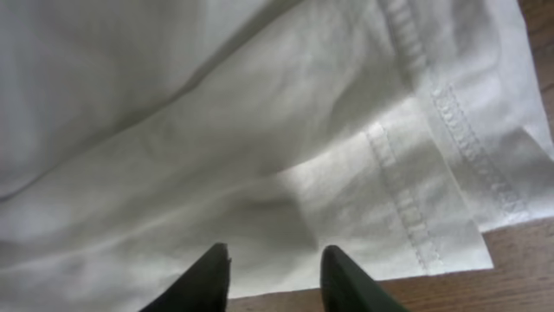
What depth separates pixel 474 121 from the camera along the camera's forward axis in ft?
0.323

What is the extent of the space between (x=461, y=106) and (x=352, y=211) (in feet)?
0.190

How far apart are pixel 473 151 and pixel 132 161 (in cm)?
15.6

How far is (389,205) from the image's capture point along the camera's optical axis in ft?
0.382

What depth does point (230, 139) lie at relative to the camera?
13.1 cm

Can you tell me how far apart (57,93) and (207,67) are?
0.299 ft

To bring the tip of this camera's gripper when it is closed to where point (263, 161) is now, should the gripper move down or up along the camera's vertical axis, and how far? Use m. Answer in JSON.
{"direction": "up", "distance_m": 0.032}

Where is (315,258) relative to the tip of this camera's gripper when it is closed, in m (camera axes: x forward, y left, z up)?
(0.040, -0.020, -0.015)

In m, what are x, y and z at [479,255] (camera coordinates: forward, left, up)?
(0.110, -0.081, -0.040)

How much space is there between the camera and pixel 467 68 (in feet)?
0.309

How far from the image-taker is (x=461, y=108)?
9.9 cm

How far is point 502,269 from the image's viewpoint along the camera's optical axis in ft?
0.363

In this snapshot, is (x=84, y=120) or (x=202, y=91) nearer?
(x=202, y=91)

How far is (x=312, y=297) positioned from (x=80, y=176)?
0.147 meters

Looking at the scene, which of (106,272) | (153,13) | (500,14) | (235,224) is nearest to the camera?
(500,14)

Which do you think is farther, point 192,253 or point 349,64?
point 192,253

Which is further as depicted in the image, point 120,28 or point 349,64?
point 120,28

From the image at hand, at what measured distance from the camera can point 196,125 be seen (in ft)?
0.433

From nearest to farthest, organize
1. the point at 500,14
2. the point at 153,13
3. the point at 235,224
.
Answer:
the point at 500,14
the point at 153,13
the point at 235,224

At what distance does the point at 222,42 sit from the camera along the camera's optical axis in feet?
0.380

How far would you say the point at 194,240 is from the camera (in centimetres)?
15.4

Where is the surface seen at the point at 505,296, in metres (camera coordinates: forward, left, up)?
(0.114, -0.095, -0.058)

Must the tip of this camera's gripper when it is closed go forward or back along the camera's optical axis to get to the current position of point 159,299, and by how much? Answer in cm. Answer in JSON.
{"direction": "back", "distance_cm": 3.6}

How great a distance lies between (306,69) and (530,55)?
0.236 feet

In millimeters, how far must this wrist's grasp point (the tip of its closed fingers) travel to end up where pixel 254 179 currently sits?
46

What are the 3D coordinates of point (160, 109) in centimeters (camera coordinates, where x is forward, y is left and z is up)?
(13.5, 5.5, 2.2)

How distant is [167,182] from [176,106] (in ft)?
0.137
